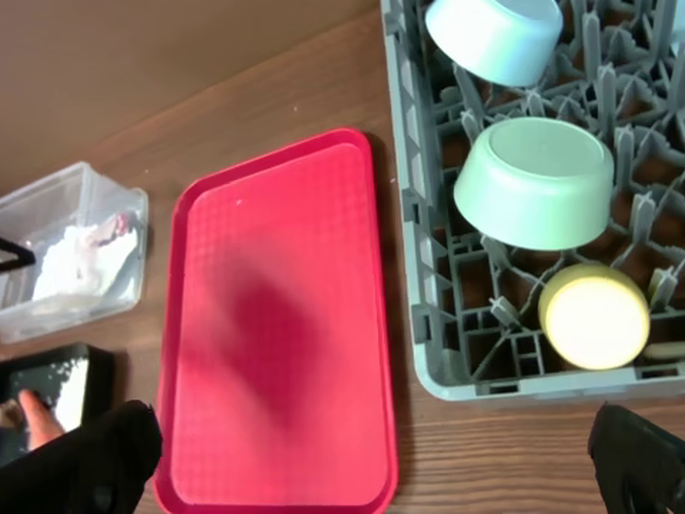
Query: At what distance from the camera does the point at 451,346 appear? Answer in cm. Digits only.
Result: 38.3
